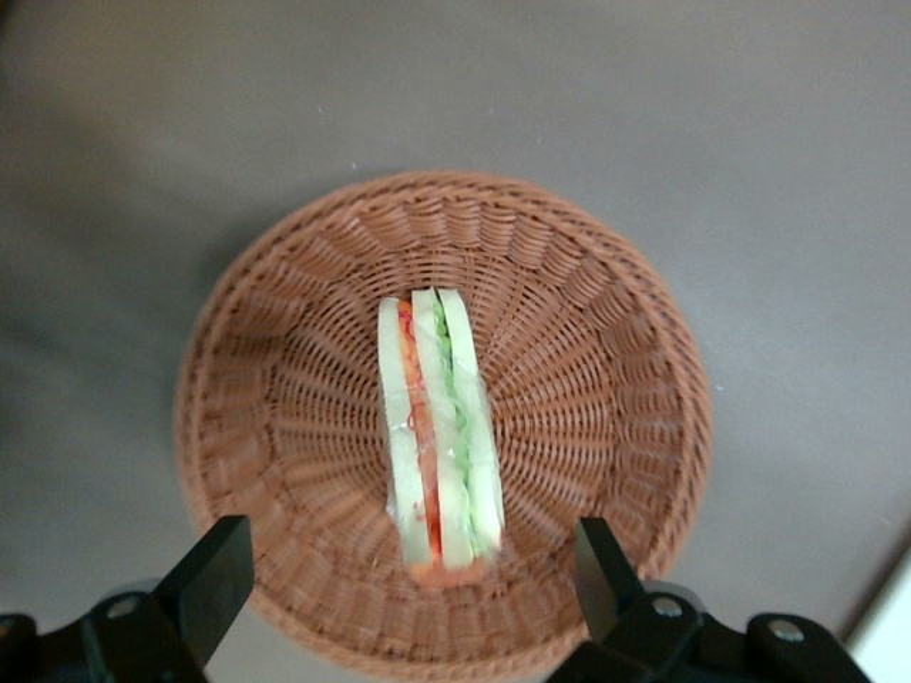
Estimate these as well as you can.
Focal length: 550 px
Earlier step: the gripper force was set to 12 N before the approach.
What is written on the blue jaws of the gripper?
The jaws are black, not blue.
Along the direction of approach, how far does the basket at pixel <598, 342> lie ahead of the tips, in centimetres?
~18.1 centimetres
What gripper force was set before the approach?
The gripper force was set to 12 N.
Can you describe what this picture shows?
A sandwich with red and green fillings lies in a round brown wicker basket on a grey surface, with two black gripper jaws at the bottom edge.
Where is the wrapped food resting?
The sandwich is in the round woven basket.
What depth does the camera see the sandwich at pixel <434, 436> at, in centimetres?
~26.0 centimetres
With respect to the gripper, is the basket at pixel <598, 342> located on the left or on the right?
right
